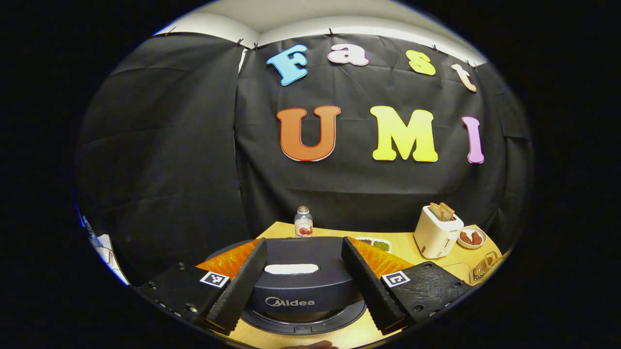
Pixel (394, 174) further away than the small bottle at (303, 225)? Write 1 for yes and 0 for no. 1
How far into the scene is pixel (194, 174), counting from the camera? 58.9 cm.
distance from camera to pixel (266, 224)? Around 84.7 cm.
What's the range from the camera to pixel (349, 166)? Maybe 70.4 cm.
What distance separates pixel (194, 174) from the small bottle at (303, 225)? That's roughly 57.5 cm.
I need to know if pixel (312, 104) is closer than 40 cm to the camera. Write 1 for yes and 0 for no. 0
